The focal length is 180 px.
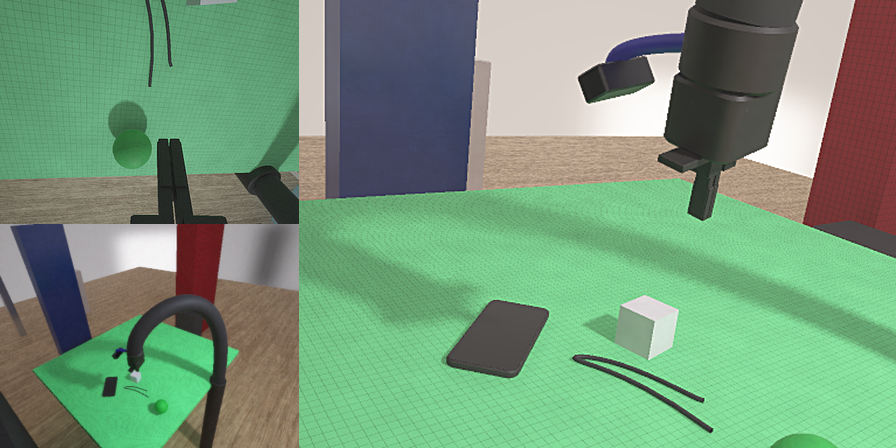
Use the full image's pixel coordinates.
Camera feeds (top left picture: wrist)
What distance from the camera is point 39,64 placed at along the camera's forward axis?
25.1 centimetres

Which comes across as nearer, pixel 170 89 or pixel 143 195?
pixel 170 89

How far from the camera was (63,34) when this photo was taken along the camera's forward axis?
0.24m

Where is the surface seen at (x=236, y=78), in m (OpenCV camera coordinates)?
(0.152, -0.058, 0.319)

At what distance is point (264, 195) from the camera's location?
422 millimetres

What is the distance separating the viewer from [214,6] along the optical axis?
0.26 m

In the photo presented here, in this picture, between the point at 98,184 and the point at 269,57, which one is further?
the point at 98,184

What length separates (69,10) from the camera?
227 millimetres

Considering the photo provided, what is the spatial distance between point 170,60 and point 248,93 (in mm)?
170

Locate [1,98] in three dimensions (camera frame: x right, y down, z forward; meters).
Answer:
(-0.218, -0.020, 0.264)

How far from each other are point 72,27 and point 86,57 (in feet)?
0.13

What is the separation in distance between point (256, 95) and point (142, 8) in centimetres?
25.8

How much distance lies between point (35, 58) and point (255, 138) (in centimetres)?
43.9

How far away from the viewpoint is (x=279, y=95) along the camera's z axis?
0.35m

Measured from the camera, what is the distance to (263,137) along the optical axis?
1.332 feet

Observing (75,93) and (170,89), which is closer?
(75,93)

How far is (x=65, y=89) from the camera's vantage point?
0.902 ft
